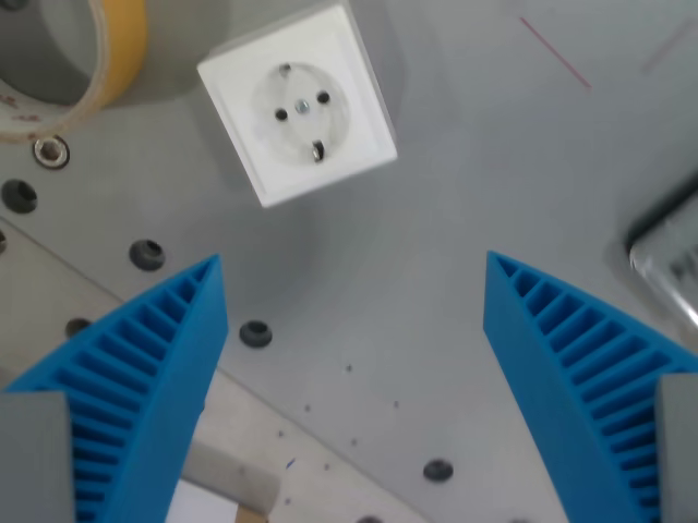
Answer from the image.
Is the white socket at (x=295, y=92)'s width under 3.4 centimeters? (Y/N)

N

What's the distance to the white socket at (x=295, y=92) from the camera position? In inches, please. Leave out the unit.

10.7

